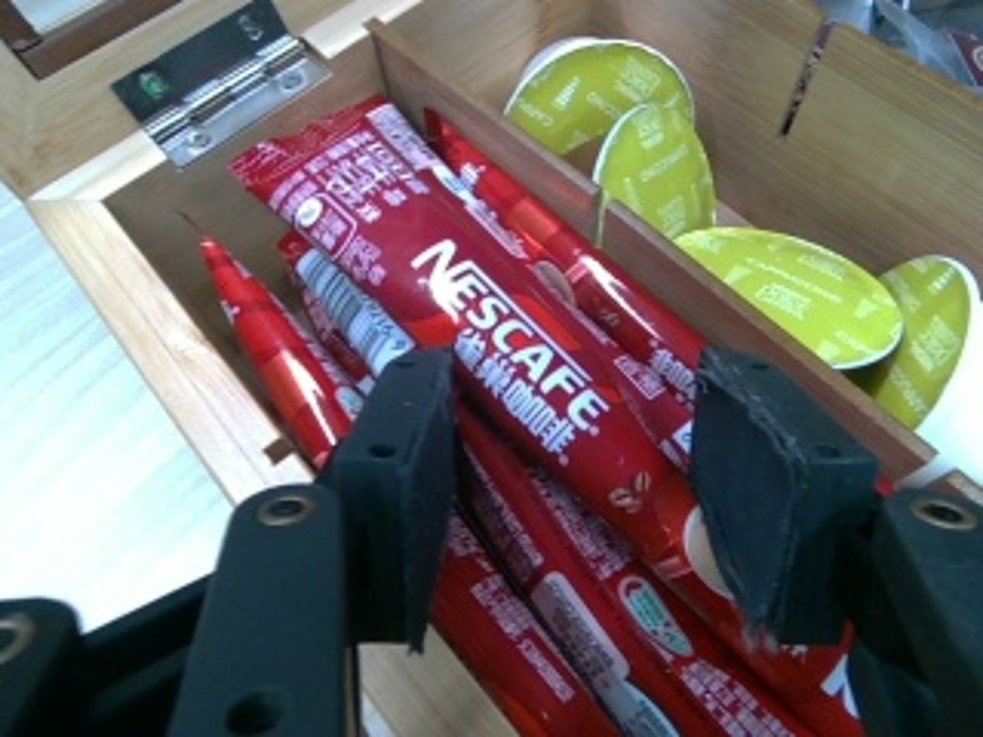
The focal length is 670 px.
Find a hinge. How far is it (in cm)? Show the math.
Position in the image: (210, 87)
Edges: (145, 127), (291, 37)
Apparent size = √((291 − 145)² + (127 − 37)²) = 172 px
Physical size ≈ 3.7 cm
Depth = focal length × physical size / apparent size = 670 × 3.7 / 172 = 14.4 cm
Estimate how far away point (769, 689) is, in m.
0.088
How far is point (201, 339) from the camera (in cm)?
11.5
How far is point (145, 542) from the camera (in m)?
0.176
